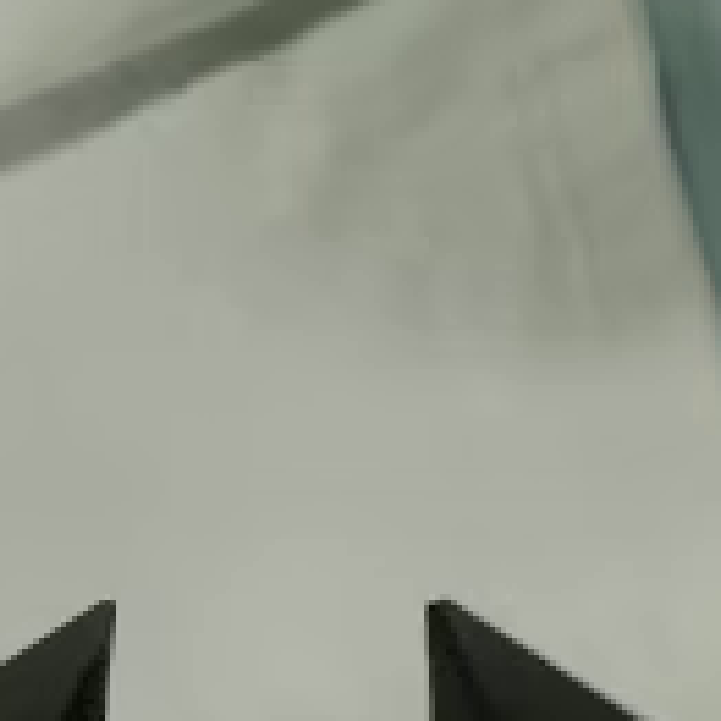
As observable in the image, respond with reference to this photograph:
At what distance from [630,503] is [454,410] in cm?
3.8

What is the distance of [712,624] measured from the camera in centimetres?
23.0

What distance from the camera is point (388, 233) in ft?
0.802

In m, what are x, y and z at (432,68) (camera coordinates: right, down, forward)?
(0.013, -0.052, 0.228)

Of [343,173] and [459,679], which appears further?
[343,173]

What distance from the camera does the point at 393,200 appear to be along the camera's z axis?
24.1cm

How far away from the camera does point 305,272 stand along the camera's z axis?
259 millimetres

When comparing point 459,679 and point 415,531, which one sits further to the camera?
point 415,531

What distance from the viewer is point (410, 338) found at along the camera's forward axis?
24.9 centimetres

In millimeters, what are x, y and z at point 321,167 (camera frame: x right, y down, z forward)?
(-8, -38, 248)

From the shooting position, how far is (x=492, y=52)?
0.220 meters

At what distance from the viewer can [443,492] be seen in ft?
0.837

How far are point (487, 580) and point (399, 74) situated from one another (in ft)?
0.331

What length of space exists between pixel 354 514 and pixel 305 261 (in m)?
0.056

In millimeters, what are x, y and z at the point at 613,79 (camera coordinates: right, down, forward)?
(41, -45, 210)

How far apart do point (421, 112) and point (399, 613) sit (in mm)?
107

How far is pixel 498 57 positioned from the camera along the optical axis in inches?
8.67

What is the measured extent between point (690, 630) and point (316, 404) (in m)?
0.087

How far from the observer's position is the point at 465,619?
0.611 ft

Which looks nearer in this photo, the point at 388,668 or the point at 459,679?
the point at 459,679
